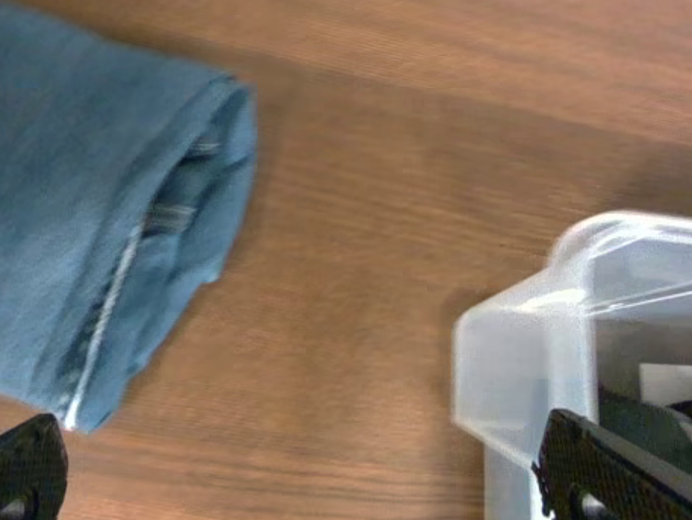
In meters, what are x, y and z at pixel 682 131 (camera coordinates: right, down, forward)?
(0.237, -0.091, 0.366)

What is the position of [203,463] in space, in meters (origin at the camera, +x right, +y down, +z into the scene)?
(-0.078, 0.112, 0.263)

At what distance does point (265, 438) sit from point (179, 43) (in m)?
0.25

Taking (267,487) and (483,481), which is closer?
(267,487)

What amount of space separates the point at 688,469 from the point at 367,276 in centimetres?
18.3

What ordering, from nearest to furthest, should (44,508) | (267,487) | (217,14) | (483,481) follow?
(44,508), (267,487), (483,481), (217,14)

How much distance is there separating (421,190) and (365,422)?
148 millimetres

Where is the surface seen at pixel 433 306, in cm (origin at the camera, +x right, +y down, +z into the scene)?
(5.3, 2.9, 30.6)

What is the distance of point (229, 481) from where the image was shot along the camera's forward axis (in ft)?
0.86

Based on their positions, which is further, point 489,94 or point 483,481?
point 489,94

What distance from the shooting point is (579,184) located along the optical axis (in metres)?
0.34

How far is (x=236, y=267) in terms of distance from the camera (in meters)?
0.29

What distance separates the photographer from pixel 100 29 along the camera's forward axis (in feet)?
1.01

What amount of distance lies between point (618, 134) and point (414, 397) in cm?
23.4

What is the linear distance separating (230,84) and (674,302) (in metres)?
0.27

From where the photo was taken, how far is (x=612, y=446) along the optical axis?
0.08m

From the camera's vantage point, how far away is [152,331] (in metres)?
0.25

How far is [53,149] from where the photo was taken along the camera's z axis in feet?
0.77

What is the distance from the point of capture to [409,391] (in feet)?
0.96

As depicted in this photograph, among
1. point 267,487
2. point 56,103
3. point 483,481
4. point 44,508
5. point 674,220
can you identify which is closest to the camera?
point 44,508

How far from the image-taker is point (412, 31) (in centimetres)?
34.6

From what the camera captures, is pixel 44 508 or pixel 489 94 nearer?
pixel 44 508

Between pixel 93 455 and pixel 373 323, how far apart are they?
0.566 ft
